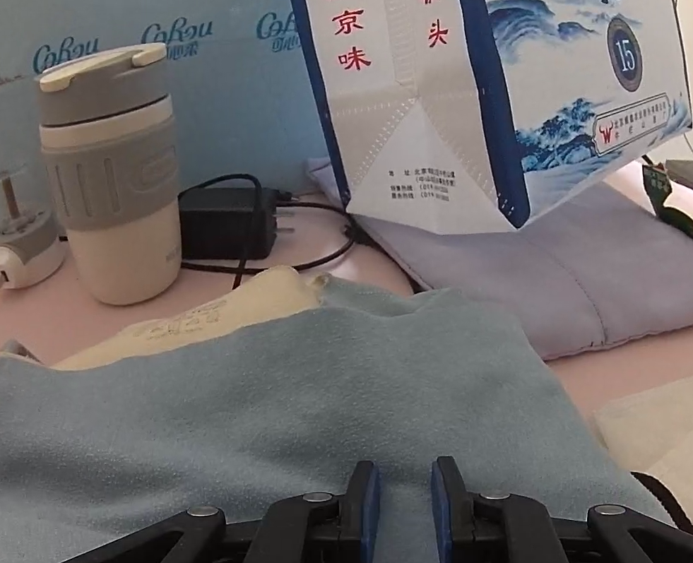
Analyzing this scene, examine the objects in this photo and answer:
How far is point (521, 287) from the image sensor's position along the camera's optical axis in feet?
0.901

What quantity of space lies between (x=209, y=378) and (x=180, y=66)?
290 mm

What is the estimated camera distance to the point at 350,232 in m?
0.382

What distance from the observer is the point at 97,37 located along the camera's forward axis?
13.14 inches

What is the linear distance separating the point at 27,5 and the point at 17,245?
0.182m

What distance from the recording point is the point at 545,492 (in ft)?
0.374

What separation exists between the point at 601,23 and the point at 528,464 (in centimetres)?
26.5

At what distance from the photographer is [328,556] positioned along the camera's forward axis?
3.40 inches

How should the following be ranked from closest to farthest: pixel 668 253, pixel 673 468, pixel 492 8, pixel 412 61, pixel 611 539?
1. pixel 611 539
2. pixel 673 468
3. pixel 492 8
4. pixel 412 61
5. pixel 668 253

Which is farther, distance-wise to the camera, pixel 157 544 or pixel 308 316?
pixel 308 316

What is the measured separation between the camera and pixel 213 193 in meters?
0.360

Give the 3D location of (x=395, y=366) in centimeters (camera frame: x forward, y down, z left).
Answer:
(17.0, 2.8, -1.6)

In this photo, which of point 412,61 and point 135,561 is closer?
point 135,561

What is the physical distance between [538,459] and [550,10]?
8.79 inches

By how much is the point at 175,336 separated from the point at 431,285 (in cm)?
15.8

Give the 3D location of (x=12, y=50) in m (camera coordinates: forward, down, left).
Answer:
(0.315, -0.182, 0.257)

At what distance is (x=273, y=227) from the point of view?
0.364 metres

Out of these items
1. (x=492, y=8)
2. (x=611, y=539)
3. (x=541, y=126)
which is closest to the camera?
(x=611, y=539)

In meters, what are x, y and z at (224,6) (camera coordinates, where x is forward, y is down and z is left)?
(0.351, -0.208, 0.095)

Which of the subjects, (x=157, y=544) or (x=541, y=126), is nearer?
(x=157, y=544)

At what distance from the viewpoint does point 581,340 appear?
261 millimetres

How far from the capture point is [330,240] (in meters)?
0.376

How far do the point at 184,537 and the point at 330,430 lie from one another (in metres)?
0.076
